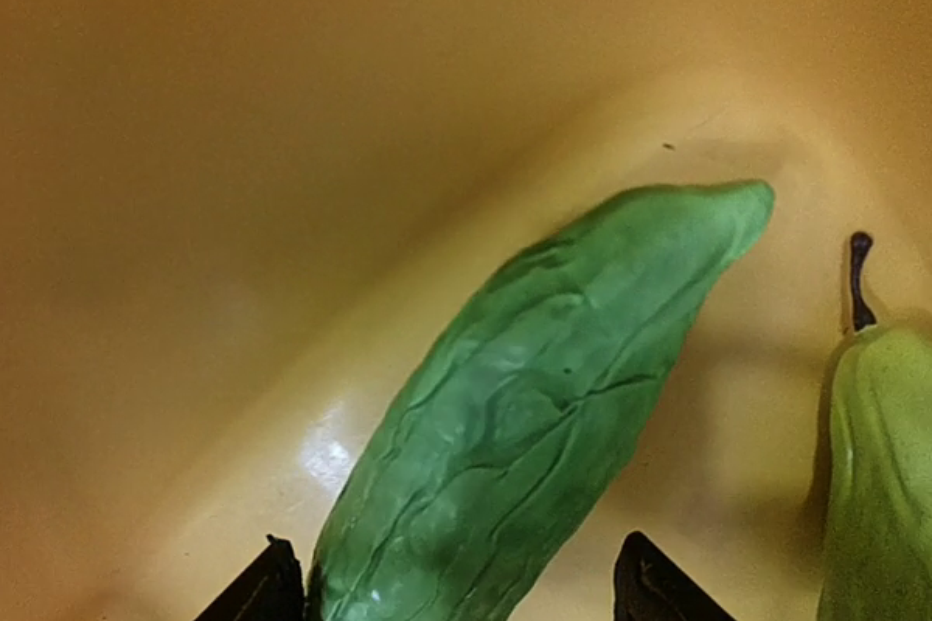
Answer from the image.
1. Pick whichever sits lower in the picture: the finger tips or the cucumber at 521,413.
the finger tips
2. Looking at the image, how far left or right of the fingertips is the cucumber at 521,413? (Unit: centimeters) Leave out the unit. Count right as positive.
1.0
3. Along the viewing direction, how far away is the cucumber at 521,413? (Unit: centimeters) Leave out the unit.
8.3
